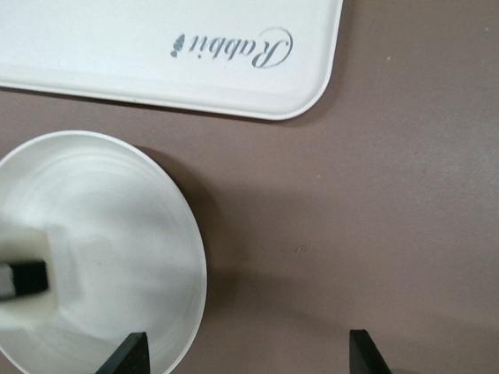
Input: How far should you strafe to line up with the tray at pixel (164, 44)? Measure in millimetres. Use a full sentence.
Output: For the fingers to line up with the tray at pixel (164, 44), the hand should shift 66 mm left.
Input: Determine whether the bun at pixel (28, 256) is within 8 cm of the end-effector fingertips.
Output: No.
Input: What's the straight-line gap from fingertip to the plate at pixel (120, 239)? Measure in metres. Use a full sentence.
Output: The plate at pixel (120, 239) is located 0.153 m from the end effector's fingertips.
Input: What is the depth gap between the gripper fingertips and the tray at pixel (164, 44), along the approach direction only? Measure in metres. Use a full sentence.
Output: For the fingertips to be even with the tray at pixel (164, 44), the arm must advance 0.102 m.
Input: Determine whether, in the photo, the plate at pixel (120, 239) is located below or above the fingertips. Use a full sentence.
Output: In the photo, the plate at pixel (120, 239) is above the fingertips.
